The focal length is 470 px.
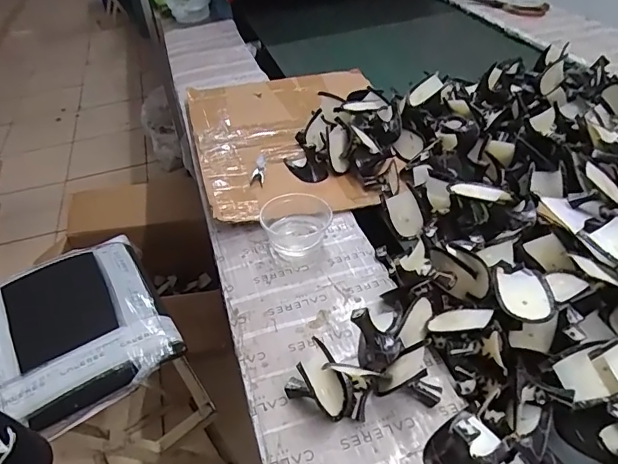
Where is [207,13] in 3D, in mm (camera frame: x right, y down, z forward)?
(-313, -670, 1425)

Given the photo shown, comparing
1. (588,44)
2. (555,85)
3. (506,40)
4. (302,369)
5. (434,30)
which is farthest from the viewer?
(434,30)

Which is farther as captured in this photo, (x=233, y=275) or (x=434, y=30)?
(x=434, y=30)

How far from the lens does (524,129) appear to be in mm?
716

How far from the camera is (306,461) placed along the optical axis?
0.410 m

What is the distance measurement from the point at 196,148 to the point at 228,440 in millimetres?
973

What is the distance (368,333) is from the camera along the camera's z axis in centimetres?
45.8

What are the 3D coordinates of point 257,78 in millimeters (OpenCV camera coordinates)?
(-116, -342, 1042)

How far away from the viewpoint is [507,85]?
78.8 cm

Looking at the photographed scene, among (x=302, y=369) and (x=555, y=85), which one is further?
(x=555, y=85)

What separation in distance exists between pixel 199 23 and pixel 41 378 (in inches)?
39.78

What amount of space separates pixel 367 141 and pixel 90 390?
22.50 inches

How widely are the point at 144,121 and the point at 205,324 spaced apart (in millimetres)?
1447

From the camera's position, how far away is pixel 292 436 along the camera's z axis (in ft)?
1.401

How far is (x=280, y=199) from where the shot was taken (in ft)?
2.015

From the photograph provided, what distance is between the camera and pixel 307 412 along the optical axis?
0.442 metres

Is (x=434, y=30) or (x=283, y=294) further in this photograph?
(x=434, y=30)

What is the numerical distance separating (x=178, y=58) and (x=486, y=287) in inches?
39.05

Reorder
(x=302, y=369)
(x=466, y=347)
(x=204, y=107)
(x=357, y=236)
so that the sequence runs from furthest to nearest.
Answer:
(x=204, y=107), (x=357, y=236), (x=466, y=347), (x=302, y=369)

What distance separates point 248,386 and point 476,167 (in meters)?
0.449

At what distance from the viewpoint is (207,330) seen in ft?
3.989

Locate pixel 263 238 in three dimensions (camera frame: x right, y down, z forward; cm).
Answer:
(-6.1, 0.8, 62.0)

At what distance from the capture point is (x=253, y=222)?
24.95 inches
